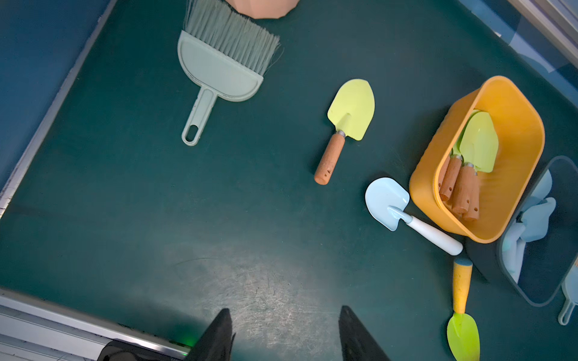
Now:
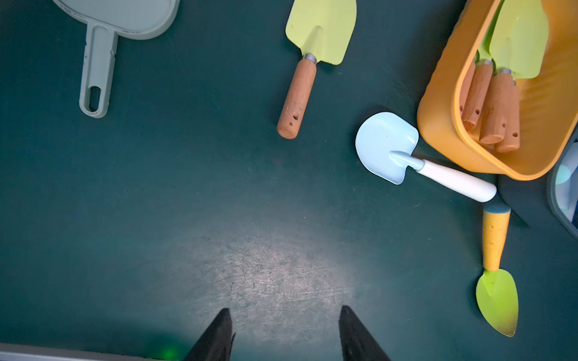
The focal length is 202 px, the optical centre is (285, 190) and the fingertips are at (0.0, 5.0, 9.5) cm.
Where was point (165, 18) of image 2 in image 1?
[252, 91]
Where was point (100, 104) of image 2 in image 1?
[195, 138]
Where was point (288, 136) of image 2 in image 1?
[321, 183]
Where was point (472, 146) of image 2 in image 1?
[445, 212]
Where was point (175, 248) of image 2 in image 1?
[220, 251]
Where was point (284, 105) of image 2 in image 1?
[320, 161]
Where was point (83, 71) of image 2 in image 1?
[190, 114]
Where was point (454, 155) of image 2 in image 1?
[433, 216]
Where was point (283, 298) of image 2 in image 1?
[295, 308]
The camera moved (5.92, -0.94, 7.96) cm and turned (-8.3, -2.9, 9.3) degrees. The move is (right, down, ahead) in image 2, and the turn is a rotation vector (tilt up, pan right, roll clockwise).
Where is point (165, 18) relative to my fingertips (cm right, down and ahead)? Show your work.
In image 1: (252, 91)
Lens distortion: small
Without the rotation = (252, 91) rotated by (8.3, 2.9, -9.3) degrees = (241, 60)
Shift in x = 241 - 165 = 76 px
Pixels from centre = 241 - 285 = -44 px
Depth = (focal length · move right - pixels from centre · move ahead) / shift = (202 · 5.92 - (-44) · 7.96) / 76 = (1195.84 - (-350.24)) / 76 = 1546.08 / 76 = 20.3 cm
Right of the camera ≈ -12.0 cm
Down from the camera ≈ -16.2 cm
From the fingertips = (right, down, depth) - fingertips = (-12.0, -16.2, 20.3) - (0.0, 5.0, 9.5) = (-12.0, -21.2, 10.8) cm
Between the fingers? no
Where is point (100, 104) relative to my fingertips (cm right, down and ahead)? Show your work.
In image 1: (195, 138)
Lens distortion: small
Without the rotation = (195, 138) rotated by (8.3, 2.9, -9.3) degrees = (194, 122)
Shift in x = 194 - 100 = 94 px
Pixels from centre = 194 - 285 = -91 px
Depth = (focal length · move right - pixels from centre · move ahead) / shift = (202 · 5.92 - (-91) · 7.96) / 94 = (1195.84 - (-724.36)) / 94 = 1920.2 / 94 = 20.4 cm
Right of the camera ≈ -18.7 cm
Down from the camera ≈ -8.2 cm
From the fingertips = (right, down, depth) - fingertips = (-18.7, -8.2, 20.4) - (0.0, 5.0, 9.5) = (-18.7, -13.2, 10.9) cm
Between the fingers? no
